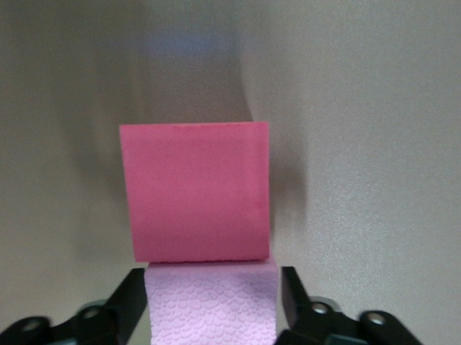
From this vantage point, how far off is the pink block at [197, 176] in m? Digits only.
0.114
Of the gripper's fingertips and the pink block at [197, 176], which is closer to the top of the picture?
the pink block at [197, 176]
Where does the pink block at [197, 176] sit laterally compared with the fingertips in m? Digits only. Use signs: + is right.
-0.004
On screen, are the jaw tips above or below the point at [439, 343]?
above
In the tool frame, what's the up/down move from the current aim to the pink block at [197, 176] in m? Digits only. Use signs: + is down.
-0.064
